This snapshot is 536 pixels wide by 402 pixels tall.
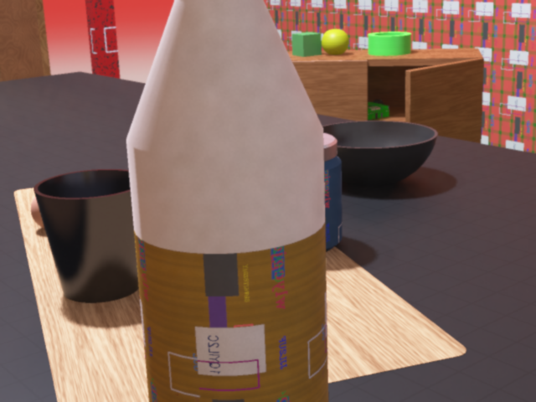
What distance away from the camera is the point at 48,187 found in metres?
0.664

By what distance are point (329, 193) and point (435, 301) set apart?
140mm

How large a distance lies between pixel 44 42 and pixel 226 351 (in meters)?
2.183

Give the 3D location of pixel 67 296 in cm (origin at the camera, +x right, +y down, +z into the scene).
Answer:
(-15.5, 7.4, 65.4)

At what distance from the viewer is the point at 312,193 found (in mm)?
314

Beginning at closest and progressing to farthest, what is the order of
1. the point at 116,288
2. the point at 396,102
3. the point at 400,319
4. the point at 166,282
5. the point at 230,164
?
the point at 230,164, the point at 166,282, the point at 400,319, the point at 116,288, the point at 396,102

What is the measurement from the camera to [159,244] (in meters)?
0.310

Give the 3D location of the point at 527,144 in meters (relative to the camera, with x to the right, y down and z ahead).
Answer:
(1.074, -0.234, 3.504)

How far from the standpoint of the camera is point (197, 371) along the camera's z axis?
12.50 inches

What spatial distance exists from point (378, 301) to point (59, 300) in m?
0.245

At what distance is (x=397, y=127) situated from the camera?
3.284 ft

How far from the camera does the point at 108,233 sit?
0.623 m

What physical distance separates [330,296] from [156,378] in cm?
32.0

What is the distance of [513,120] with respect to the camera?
3537 millimetres

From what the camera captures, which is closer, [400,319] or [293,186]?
[293,186]

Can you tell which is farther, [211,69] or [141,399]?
[141,399]

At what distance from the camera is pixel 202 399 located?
1.051 ft
